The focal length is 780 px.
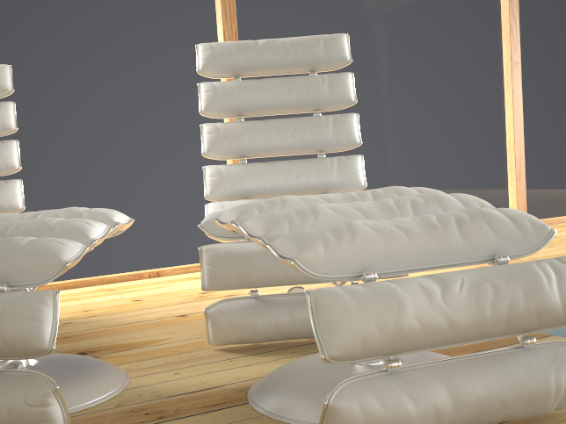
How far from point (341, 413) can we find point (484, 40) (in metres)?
3.83

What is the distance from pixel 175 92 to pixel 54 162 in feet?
2.23

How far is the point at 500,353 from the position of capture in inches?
56.1

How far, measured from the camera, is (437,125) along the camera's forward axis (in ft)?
14.9

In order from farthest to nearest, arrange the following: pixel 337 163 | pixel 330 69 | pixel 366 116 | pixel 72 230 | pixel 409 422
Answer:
pixel 366 116, pixel 330 69, pixel 337 163, pixel 72 230, pixel 409 422

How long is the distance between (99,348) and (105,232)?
63cm

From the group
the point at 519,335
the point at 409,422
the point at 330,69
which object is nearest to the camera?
the point at 409,422

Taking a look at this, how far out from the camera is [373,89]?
14.2 ft

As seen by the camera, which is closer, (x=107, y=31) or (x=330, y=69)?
(x=330, y=69)

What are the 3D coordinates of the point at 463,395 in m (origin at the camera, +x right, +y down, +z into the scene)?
(0.31, 0.32, 1.34)

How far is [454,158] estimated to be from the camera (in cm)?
460

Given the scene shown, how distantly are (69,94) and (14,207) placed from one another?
86cm

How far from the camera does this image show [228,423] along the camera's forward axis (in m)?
1.55

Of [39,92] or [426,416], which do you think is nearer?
[426,416]

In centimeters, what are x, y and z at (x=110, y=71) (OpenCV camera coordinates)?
(-81, -65, 362)

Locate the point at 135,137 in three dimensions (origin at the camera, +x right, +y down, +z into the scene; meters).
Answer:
(-0.70, -0.35, 3.68)

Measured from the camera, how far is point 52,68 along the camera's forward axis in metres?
3.49

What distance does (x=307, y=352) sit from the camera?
2.09m

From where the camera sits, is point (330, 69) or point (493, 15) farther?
point (493, 15)

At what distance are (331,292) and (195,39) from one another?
2756mm

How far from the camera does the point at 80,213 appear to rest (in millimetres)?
1887

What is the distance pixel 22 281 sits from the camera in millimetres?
1557

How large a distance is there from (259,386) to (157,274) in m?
2.09
